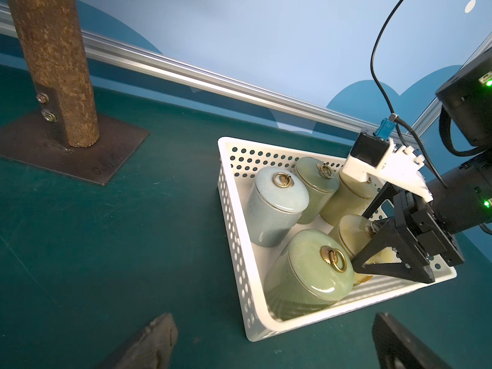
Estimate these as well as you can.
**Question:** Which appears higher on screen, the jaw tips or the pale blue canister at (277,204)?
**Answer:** The pale blue canister at (277,204) is higher in the frame.

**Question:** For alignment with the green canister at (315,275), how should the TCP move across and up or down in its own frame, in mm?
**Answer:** To line the gripper up with the green canister at (315,275) in its own frame, it should move 39 mm right and 62 mm down.

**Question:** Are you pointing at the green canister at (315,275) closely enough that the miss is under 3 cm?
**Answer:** no

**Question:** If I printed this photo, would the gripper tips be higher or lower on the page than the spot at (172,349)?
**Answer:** In the photo, the gripper tips appear higher than the spot at (172,349).

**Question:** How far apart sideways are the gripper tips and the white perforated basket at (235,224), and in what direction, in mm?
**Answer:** The lateral move that lines the hand up with the white perforated basket at (235,224) is 40 mm left.

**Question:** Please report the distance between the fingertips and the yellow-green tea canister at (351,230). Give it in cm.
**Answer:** From the fingertips, the distance to the yellow-green tea canister at (351,230) comes to 18.8 cm.

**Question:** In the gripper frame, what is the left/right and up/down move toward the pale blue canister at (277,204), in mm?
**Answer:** Aligning the claw with the pale blue canister at (277,204) in the gripper's frame takes 3 mm right and 30 mm down.

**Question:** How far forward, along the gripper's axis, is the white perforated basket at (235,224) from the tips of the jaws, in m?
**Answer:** Projected onto the approach axis, the distance from the fingertips to the white perforated basket at (235,224) comes to 0.115 m.

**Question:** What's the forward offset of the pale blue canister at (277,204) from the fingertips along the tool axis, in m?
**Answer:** The remaining forward travel before the fingers are even with the pale blue canister at (277,204) is 0.155 m.

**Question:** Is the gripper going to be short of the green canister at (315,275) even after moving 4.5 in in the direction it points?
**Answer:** no

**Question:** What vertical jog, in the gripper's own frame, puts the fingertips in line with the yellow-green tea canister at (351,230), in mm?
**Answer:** The up/down offset of the yellow-green tea canister at (351,230) from the tool axis, in gripper coordinates, is 60 mm down.

